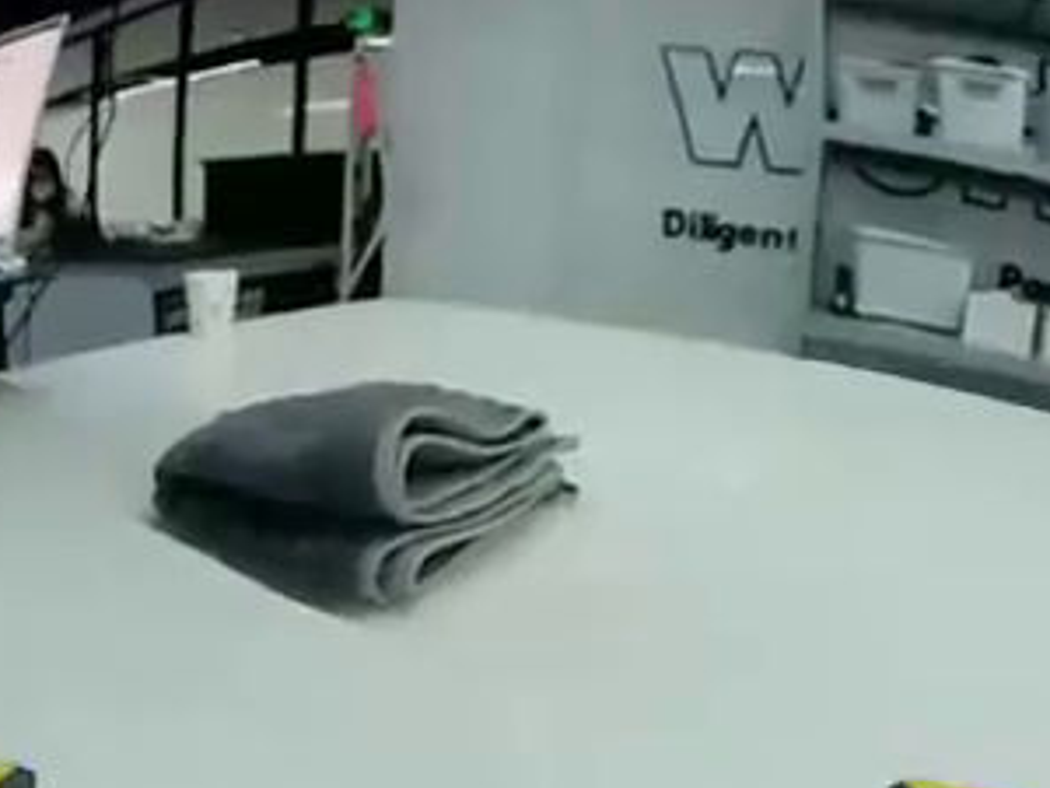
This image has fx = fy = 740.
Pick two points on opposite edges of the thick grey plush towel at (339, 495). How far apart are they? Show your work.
Physical span: about 23.0 cm
Opposite edges: (155, 495), (561, 495)
Span in pixels = 561 - 155 = 406 px
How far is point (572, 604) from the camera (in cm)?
33.8
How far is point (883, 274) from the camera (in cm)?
192.8
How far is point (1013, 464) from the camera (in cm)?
56.9
